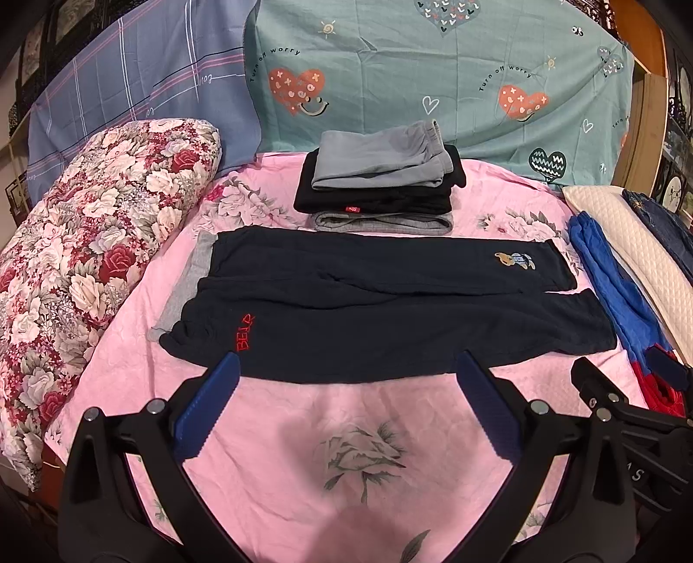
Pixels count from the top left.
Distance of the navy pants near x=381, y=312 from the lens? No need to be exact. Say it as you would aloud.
thirty-two centimetres

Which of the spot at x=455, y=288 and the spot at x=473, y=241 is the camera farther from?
the spot at x=473, y=241

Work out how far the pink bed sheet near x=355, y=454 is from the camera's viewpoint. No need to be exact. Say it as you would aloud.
twenty centimetres

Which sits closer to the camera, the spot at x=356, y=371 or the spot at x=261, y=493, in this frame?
the spot at x=261, y=493

